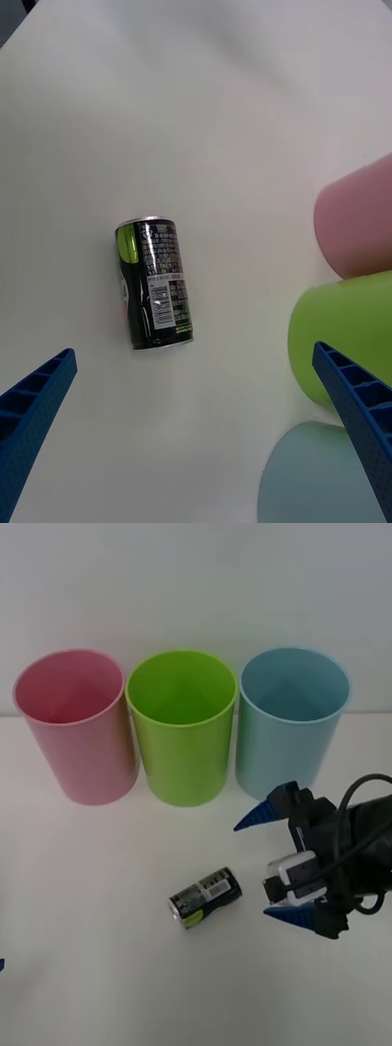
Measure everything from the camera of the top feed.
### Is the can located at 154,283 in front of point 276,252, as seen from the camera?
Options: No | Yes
Yes

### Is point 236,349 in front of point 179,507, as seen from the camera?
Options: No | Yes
No

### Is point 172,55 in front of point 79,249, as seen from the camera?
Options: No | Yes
No

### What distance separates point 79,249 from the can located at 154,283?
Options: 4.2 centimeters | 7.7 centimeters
7.7 centimeters

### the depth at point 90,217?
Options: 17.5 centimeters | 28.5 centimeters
28.5 centimeters

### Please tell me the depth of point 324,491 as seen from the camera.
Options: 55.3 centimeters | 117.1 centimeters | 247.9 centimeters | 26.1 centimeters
26.1 centimeters

